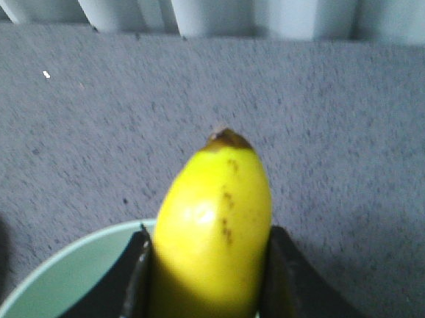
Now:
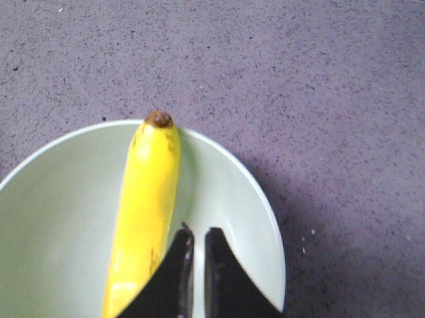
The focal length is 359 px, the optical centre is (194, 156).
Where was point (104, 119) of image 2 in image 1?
[125, 202]
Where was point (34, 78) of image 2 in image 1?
[53, 161]
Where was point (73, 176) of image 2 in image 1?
hidden
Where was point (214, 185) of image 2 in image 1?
hidden
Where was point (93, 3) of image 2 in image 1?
[113, 77]
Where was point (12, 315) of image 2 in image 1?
out of view
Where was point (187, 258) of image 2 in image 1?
on the gripper
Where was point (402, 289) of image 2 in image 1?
out of view
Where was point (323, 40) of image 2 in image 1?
[361, 98]
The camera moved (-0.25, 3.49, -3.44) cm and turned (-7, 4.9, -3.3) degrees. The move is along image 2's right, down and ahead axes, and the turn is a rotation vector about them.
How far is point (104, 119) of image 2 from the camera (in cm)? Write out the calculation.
In image 1: (125, 202)
Lens distortion: small
Corrected for the turn = (125, 202) rotated by (7, -4.9, 3.3) degrees = (92, 153)
Parallax in y = 153 - 119 = 34 px
Pixels from centre = 153 - 156 = -3 px
Depth = (focal length × move down - pixels from centre × move ahead) / parallax = (359 × 3.49 - (-3) × (-3.44)) / 34 = (1252.91 - 10.32) / 34 = 1242.59 / 34 = 36.5 cm
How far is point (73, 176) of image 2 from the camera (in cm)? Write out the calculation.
In image 1: hidden, so can't triangulate
Depth ≈ 27.3 cm
